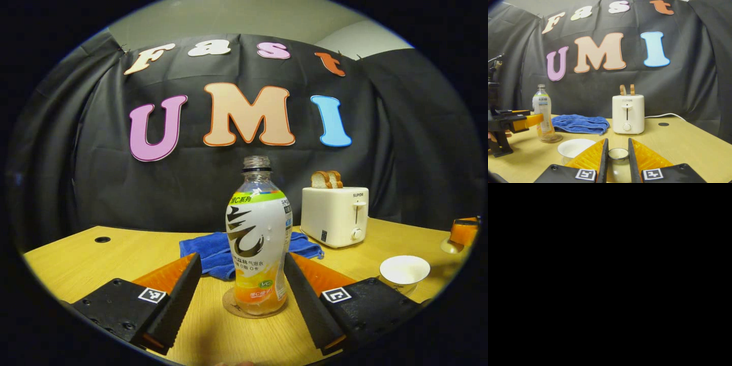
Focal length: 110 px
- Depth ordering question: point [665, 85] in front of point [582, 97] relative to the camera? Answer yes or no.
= Yes.
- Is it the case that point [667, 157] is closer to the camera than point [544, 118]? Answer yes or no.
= Yes.
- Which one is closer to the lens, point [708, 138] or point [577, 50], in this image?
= point [708, 138]
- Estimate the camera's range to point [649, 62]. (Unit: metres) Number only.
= 0.706
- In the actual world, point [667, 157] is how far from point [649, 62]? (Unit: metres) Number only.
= 0.670
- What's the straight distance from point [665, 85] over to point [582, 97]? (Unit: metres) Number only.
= 0.620
